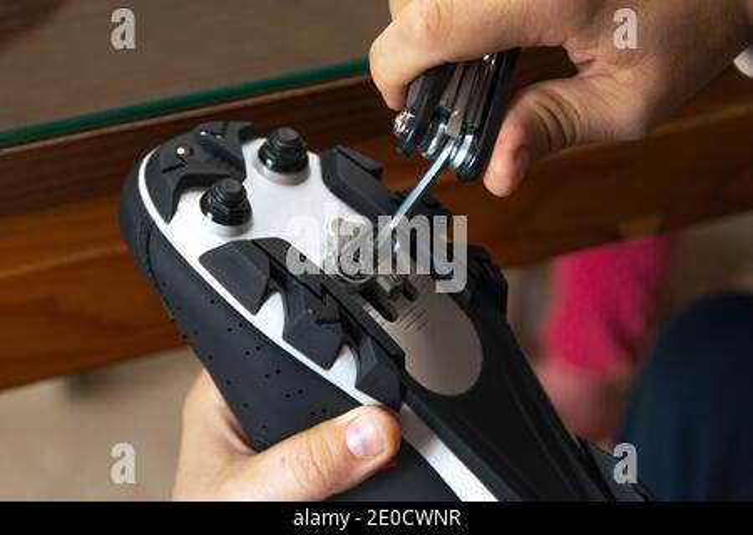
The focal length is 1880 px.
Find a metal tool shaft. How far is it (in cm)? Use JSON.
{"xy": [415, 194], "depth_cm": 63.4}
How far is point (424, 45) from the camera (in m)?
0.603
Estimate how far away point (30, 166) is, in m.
0.678
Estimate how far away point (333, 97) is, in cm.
70.9
